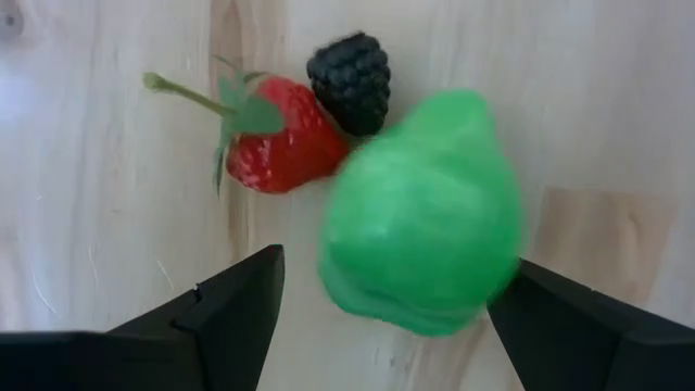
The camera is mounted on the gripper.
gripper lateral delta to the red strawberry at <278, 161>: left: 2.9 centimetres
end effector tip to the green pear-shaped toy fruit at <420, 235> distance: 4.0 centimetres
